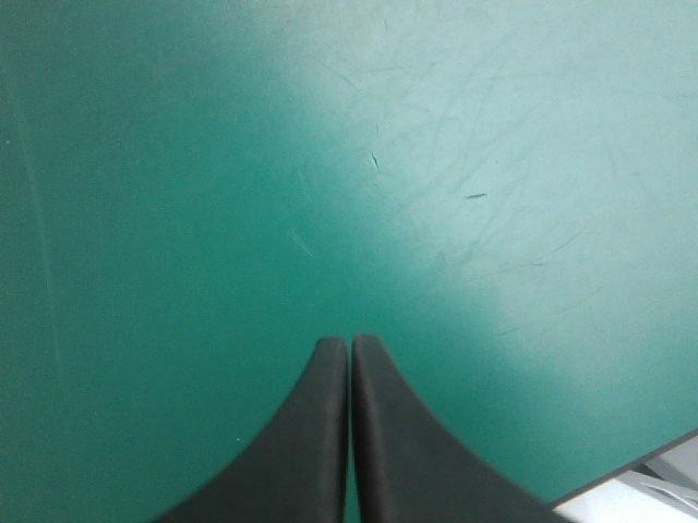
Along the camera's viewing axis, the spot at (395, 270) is 24.4 cm out.
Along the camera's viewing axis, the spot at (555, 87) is 24.0 cm out.
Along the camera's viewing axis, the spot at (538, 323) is 22.9 cm out.
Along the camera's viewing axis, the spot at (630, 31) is 23.6 cm out.
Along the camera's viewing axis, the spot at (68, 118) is 28.9 cm out.
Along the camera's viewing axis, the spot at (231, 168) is 26.7 cm out.
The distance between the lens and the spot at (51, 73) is 29.4 cm.
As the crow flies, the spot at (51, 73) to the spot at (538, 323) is 27.8 cm.
